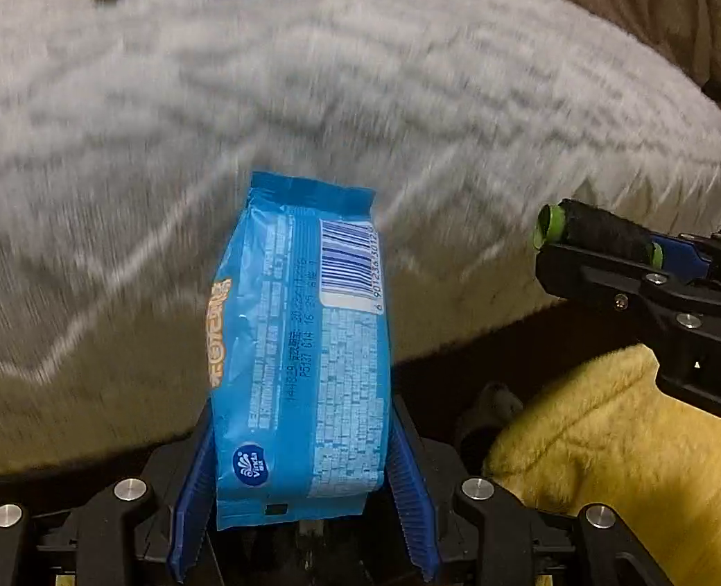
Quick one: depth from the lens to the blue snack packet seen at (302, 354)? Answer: 103 millimetres.
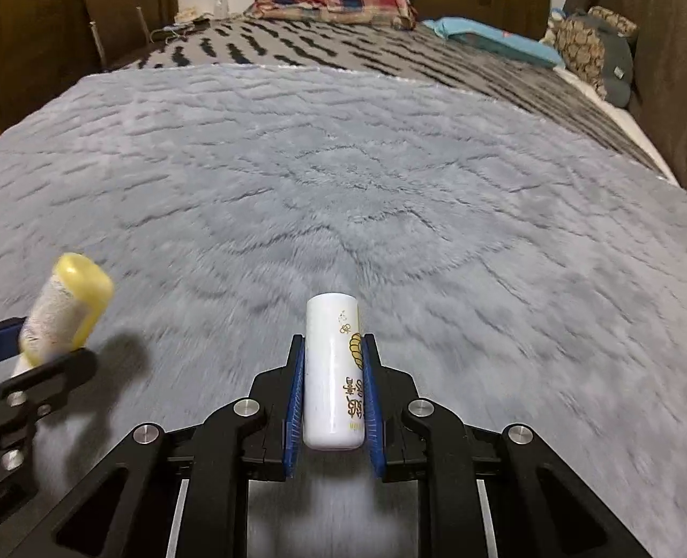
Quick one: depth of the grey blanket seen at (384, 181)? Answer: 256 millimetres.
